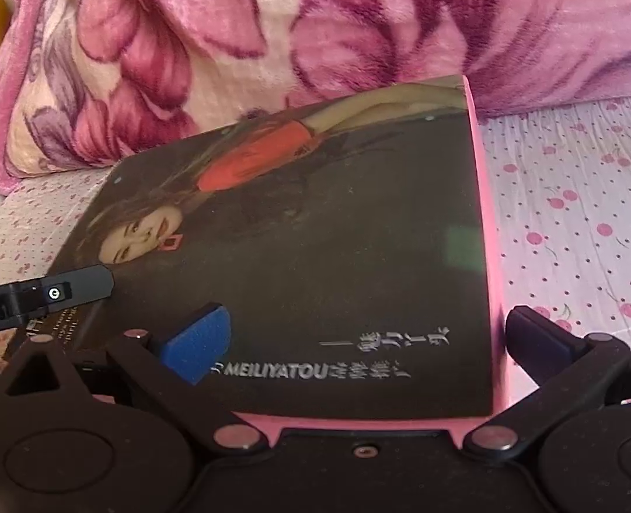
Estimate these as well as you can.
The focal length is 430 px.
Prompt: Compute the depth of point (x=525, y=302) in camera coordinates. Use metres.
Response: 0.270

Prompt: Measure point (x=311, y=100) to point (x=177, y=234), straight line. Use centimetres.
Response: 26.8

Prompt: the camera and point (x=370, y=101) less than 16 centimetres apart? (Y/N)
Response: N.

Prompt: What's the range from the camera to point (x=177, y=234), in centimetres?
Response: 21.5

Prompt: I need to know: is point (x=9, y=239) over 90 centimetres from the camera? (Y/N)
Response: N.

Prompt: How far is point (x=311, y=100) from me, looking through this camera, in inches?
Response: 16.8

